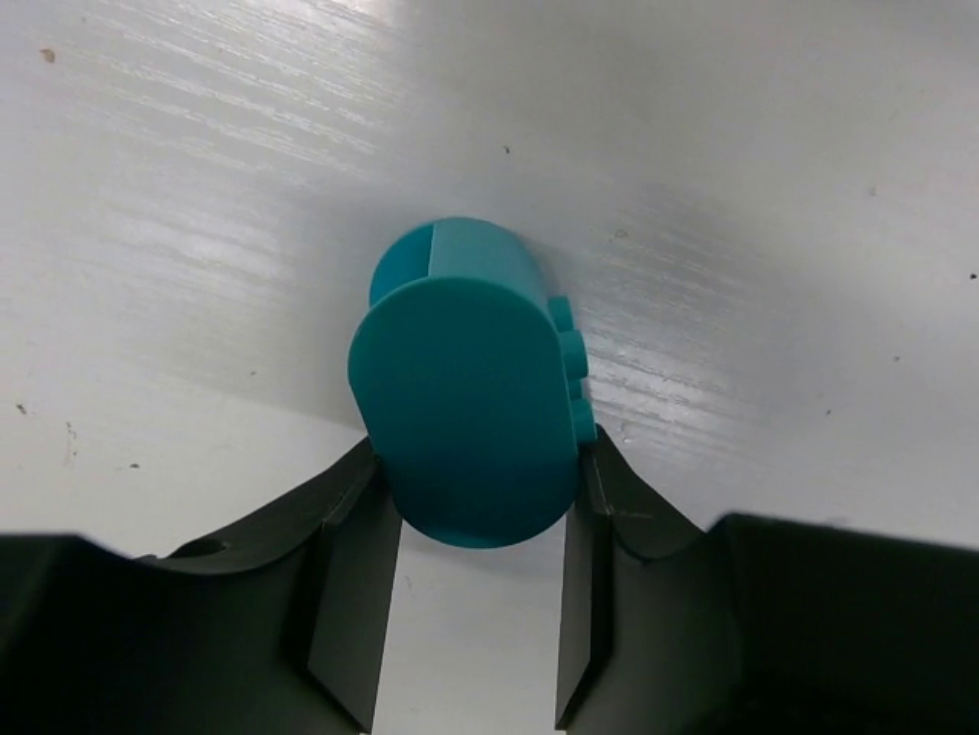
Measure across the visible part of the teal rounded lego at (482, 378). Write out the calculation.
Physical size ≈ 4.3 cm
Endpoints: (366, 424), (583, 340)
Size in the image = sqrt((583 - 366)^2 + (424 - 340)^2) = 233 px
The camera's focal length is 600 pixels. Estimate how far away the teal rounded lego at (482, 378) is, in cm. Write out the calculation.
Depth = focal length * physical size / size in the image = 600 * 4.3 / 233 = 11.1 cm
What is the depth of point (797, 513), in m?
0.172
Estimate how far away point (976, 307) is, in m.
0.139
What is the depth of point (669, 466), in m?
0.161
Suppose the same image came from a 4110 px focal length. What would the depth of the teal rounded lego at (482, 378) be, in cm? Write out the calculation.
Depth = focal length * physical size / size in the image = 4110 * 4.3 / 233 = 75.8 cm
